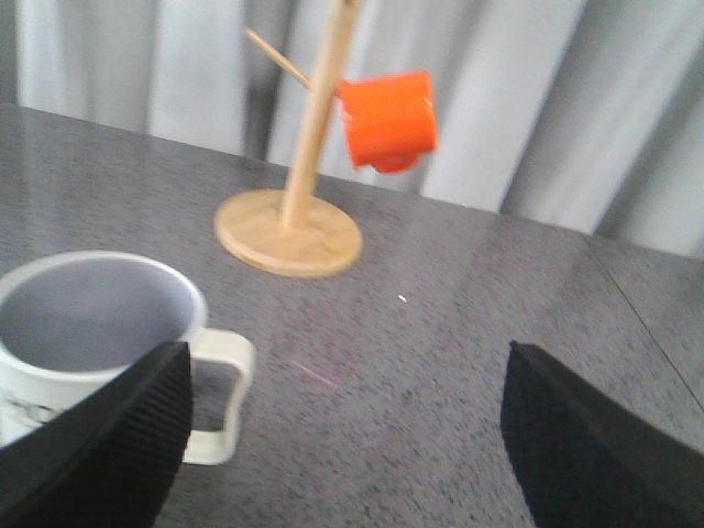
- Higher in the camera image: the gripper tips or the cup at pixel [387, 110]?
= the cup at pixel [387, 110]
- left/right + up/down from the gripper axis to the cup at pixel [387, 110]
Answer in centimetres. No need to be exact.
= 2 to the right, 3 up
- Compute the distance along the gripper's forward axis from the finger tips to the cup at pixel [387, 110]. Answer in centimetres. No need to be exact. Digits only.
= 32
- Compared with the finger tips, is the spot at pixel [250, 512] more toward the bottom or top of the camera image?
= bottom
